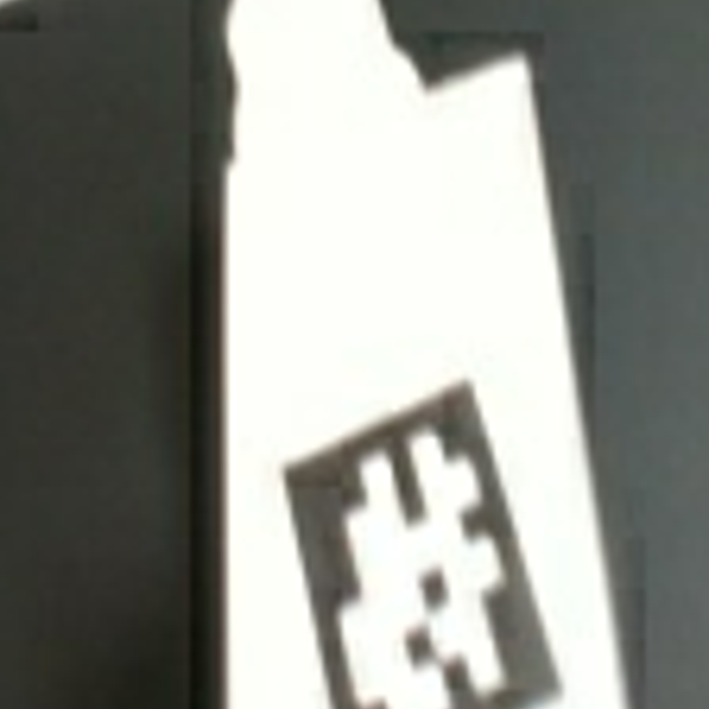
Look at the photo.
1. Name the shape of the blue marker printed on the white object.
The marker is black or dark grey, not blue; it's a rectangular, pixelated pattern.
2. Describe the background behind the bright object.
A plain, dark grey surface.
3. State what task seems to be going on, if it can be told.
Unclear; only a white piece with a marker is in view.
4. What is the distance between the spot at pixel x=218, y=15 and the spot at pixel x=408, y=452, measured point to point? (Unit: inches) A rough figure will do.
Approximately 3 inches.
